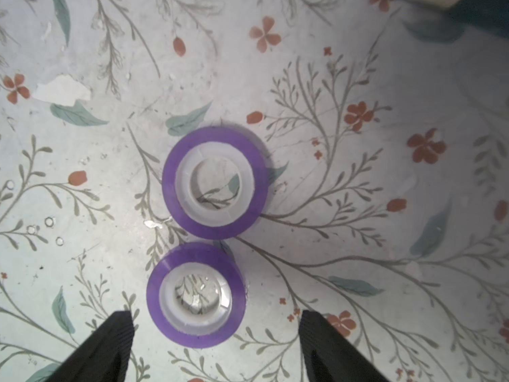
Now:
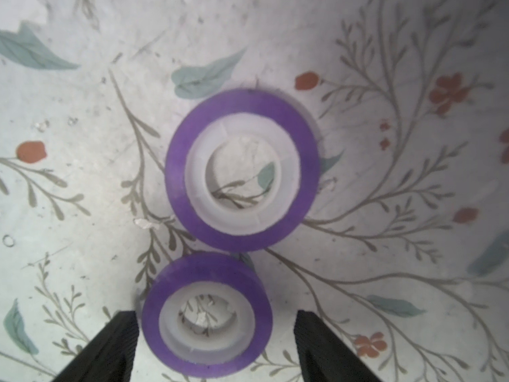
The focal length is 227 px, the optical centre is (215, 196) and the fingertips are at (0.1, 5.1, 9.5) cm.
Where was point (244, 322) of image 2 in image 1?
[225, 299]
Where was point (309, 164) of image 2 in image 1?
[259, 172]
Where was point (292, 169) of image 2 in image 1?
[249, 177]
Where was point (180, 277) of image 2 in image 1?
[173, 260]
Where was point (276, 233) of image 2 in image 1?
[243, 224]
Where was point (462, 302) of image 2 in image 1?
[414, 281]
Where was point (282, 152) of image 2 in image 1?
[240, 166]
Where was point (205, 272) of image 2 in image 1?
[191, 255]
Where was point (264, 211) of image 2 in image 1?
[233, 208]
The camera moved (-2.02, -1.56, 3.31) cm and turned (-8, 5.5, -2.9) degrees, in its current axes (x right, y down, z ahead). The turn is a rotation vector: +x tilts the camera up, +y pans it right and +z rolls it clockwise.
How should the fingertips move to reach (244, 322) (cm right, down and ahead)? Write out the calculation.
In image 1: (225, 299)
Lens distortion: small
Corrected for the turn = (225, 299) rotated by (8, -5.5, 2.9) degrees = (199, 263)
Disparity in y = 263 - 322 = -59 px
Pixels from centre = 263 - 196 = 67 px
Depth = (focal length * move down - pixels from centre * move ahead) / disparity = (227 * (-1.56) - 67 * 3.31) / (-59) = (-354.12 - 221.77) / (-59) = -575.89 / (-59) = 9.8 cm
Right of the camera ≈ 1.3 cm
Down from the camera ≈ 5.1 cm
From the fingertips = (right, down, depth) - fingertips = (1.3, 5.1, 9.8) - (0.1, 5.1, 9.5) = (1.2, 0.0, 0.3) cm
Would the fingertips close on that exact spot? yes
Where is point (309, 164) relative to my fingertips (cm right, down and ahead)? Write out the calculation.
In image 1: (259, 172)
Lens distortion: small
Corrected for the turn = (259, 172) rotated by (8, -5.5, 2.9) degrees = (239, 142)
Disparity in x = 239 - 309 = -70 px
Pixels from centre = 239 - 215 = 24 px
Depth = (focal length * move right - pixels from centre * move ahead) / disparity = (227 * (-2.02) - 24 * 3.31) / (-70) = (-458.54 - 79.44) / (-70) = -537.98 / (-70) = 7.7 cm
Right of the camera = (x - centre x) * depth / focal length = (309 - 215) * 7.7 / 227 = 3.2 cm
Down from the camera = (y - centre y) * depth / focal length = (164 - 196) * 7.7 / 227 = -1.1 cm
From the fingertips = (right, down, depth) - fingertips = (3.2, -1.1, 7.7) - (0.1, 5.1, 9.5) = (3.1, -6.2, -1.8) cm
Would the fingertips close on that exact spot? no
